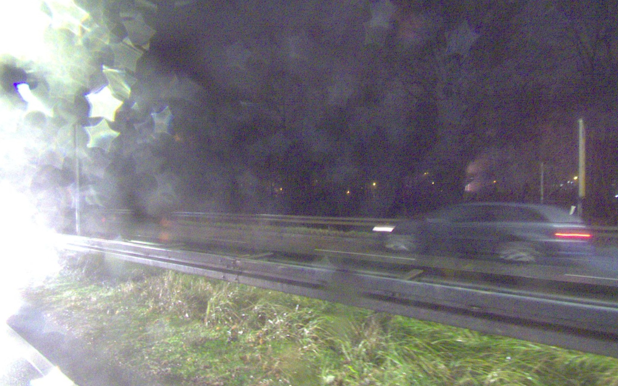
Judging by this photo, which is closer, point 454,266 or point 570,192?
point 454,266

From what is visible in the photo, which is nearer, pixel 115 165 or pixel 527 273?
pixel 527 273

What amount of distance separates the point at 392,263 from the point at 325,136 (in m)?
28.7

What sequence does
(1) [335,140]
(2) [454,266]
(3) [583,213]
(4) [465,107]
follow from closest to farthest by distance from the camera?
(3) [583,213] → (2) [454,266] → (4) [465,107] → (1) [335,140]

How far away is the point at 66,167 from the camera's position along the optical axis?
174ft

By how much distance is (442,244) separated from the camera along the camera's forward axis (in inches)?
404

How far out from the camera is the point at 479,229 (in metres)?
9.73

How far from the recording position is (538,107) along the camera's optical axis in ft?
74.4

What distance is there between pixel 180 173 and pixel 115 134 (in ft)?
151

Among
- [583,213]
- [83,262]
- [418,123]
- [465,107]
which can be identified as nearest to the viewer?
[83,262]

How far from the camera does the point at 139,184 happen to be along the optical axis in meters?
33.7

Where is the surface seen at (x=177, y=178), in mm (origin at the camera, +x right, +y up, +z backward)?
(-11454, 1251, -32937)

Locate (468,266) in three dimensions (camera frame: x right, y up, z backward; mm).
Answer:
(3876, -1756, -9805)

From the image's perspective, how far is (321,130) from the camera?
3514cm

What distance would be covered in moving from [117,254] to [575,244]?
915 cm

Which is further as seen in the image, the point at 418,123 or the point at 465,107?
the point at 418,123

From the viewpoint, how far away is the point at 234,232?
1885 centimetres

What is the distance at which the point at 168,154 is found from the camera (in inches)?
2054

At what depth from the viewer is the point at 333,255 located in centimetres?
1010

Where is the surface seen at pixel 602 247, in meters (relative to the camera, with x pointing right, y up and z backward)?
(6.02, -1.10, -8.47)

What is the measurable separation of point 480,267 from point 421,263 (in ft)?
6.30

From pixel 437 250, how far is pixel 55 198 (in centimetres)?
5266

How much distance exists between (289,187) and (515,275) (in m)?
35.3
